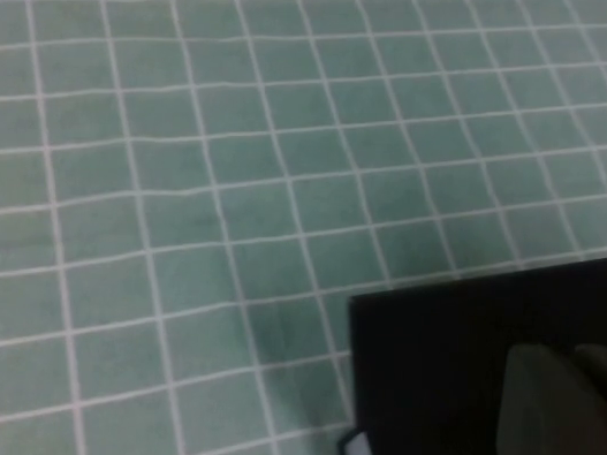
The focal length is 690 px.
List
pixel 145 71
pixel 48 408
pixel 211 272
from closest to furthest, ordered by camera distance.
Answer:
pixel 48 408, pixel 211 272, pixel 145 71

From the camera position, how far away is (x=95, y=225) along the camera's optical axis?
40.3 cm

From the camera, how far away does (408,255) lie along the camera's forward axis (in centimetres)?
44.1

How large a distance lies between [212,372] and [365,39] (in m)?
0.283

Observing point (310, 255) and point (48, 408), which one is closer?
point (48, 408)

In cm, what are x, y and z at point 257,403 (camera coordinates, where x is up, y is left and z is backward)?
(-9.5, 2.5, -37.2)

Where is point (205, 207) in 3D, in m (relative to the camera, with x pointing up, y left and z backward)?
(0.012, 0.060, -0.425)

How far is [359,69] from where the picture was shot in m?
0.510

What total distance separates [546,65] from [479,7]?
72 mm

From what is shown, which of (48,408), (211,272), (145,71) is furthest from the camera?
(145,71)

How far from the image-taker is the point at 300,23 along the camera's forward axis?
51.9 cm

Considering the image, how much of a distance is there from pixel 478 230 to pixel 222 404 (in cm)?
20.7

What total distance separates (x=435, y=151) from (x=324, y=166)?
0.276 feet

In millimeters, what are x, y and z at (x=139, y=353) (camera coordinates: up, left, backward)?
(-68, 88, -372)

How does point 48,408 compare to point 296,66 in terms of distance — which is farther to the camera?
point 296,66

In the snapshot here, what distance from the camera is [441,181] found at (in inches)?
18.75

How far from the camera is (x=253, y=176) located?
444 millimetres

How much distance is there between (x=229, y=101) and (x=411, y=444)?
0.825 ft

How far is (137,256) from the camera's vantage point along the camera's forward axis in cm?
40.0

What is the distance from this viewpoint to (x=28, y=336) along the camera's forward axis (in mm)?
364

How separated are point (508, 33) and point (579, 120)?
9.1 cm

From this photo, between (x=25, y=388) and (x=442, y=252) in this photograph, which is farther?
(x=442, y=252)

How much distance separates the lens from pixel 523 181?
1.616 feet
